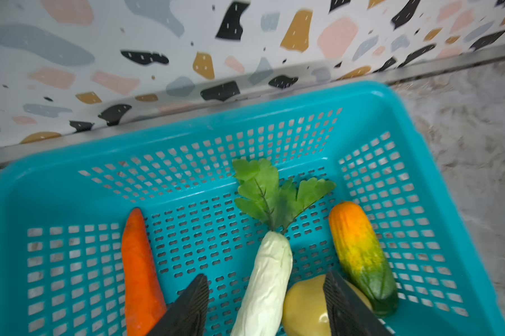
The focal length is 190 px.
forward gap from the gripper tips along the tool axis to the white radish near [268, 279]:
62 mm.
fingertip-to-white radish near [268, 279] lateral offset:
4 mm right.
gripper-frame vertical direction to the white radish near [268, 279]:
Down.
